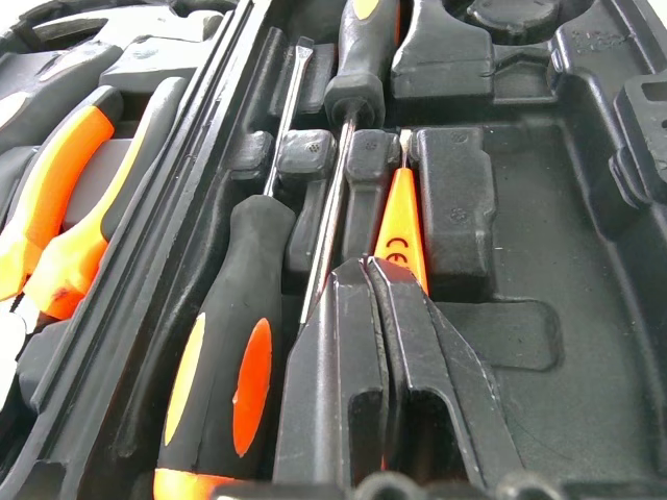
Operator: In this picture, how far from the camera is the surface at (20, 113)?
A) 16.8 cm
B) 7.7 cm
Robot: A)
Operator: Which is closer: the surface at (349, 318), the surface at (24, 308)?
A) the surface at (349, 318)
B) the surface at (24, 308)
Robot: A)
Operator: Do you think the surface at (436, 256) or the surface at (372, 59) is closer to the camera?
A) the surface at (372, 59)
B) the surface at (436, 256)
Robot: B)
Operator: Checking: how far is the surface at (635, 285) from my camera right now?
A) 4.9 cm
B) 9.9 cm
Robot: B)
